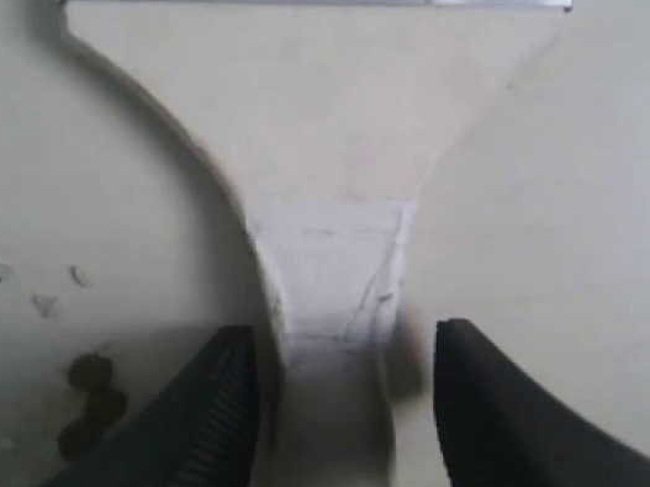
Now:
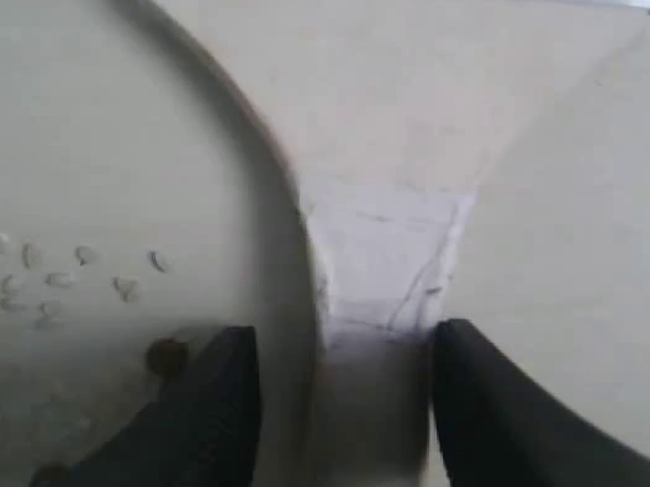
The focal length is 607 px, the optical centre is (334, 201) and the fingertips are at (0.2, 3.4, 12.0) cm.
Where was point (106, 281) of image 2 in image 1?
[25, 298]
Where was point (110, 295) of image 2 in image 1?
[29, 311]
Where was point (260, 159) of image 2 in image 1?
[196, 174]
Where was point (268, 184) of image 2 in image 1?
[207, 198]
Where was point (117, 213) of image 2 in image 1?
[34, 228]
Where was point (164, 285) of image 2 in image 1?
[87, 299]
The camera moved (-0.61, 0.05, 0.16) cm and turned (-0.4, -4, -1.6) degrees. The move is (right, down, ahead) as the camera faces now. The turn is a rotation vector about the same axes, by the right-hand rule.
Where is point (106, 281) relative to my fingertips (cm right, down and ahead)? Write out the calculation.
Match in image 1: (25, 298)
Lens distortion: small, but the point shifts too little to triangulate reliably
Depth ≈ 11.2 cm
Right of the camera = (x − centre x) × depth ÷ focal length = (106 − 334) × 11.2 ÷ 607 = -4.2 cm
Down from the camera = (y − centre y) × depth ÷ focal length = (281 − 201) × 11.2 ÷ 607 = 1.5 cm
Offset = (right, down, depth) − fingertips = (-4.2, 1.5, 11.2) − (0.2, 3.4, 12.0) = (-4.4, -1.9, -0.8) cm
Between the fingers? no
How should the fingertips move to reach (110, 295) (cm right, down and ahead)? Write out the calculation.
Match in image 1: (29, 311)
Lens distortion: small, but the point shifts too little to triangulate reliably
Depth ≈ 11.2 cm
Right of the camera = (x − centre x) × depth ÷ focal length = (110 − 334) × 11.2 ÷ 607 = -4.1 cm
Down from the camera = (y − centre y) × depth ÷ focal length = (295 − 201) × 11.2 ÷ 607 = 1.7 cm
Offset = (right, down, depth) − fingertips = (-4.1, 1.7, 11.2) − (0.2, 3.4, 12.0) = (-4.3, -1.7, -0.8) cm
Between the fingers? maybe
